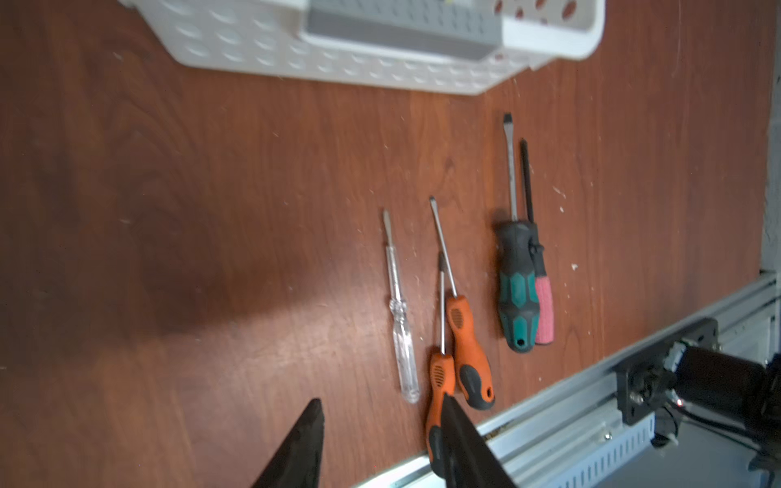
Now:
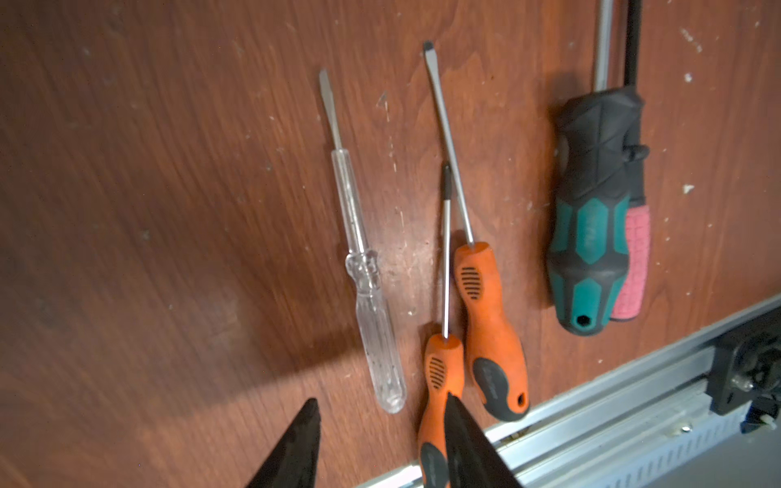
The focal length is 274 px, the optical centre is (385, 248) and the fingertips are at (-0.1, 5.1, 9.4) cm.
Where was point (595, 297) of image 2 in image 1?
[524, 327]
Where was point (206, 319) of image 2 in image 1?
[311, 337]
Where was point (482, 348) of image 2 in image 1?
[464, 358]
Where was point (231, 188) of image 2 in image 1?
[336, 264]
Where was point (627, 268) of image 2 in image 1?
[539, 310]
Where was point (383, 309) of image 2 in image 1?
[408, 334]
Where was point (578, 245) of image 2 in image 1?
[512, 297]
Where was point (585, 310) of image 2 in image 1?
[521, 335]
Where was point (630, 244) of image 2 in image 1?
[540, 297]
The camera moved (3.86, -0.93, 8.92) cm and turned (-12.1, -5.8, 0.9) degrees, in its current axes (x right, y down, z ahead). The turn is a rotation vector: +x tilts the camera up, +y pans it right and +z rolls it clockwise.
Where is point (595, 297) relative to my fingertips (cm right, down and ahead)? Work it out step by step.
Match in image 1: (524, 327)
Lens distortion: small
Without the rotation = (524, 327) rotated by (12.1, 5.8, -0.9) degrees = (556, 267)
Disparity in x = 556 - 595 = -39 px
Pixels from centre = 556 - 385 = 171 px
Depth = (focal length * move right - pixels from centre * move ahead) / disparity = (274 * 3.86 - 171 * 8.92) / (-39) = (1057.64 - 1525.32) / (-39) = -467.68 / (-39) = 12.0 cm
Right of the camera ~ 9.2 cm
Down from the camera ~ 2.0 cm
Offset = (right, down, depth) - fingertips = (9.2, 2.0, 12.0) - (-0.1, 5.1, 9.4) = (9.3, -3.1, 2.6) cm
Would the fingertips close on that exact spot? no
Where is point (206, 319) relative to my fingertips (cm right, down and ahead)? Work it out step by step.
Match in image 1: (311, 337)
Lens distortion: small
Without the rotation = (311, 337) rotated by (12.1, 5.8, -0.9) degrees = (344, 276)
Disparity in x = 344 - 206 = 138 px
Pixels from centre = 344 - 385 = -41 px
Depth = (focal length * move right - pixels from centre * move ahead) / disparity = (274 * 3.86 - (-41) * 8.92) / 138 = (1057.64 - (-365.72)) / 138 = 1423.36 / 138 = 10.3 cm
Right of the camera ~ -6.7 cm
Down from the camera ~ 2.5 cm
Offset = (right, down, depth) - fingertips = (-6.7, 2.5, 10.3) - (-0.1, 5.1, 9.4) = (-6.6, -2.6, 0.9) cm
Would the fingertips close on that exact spot? no
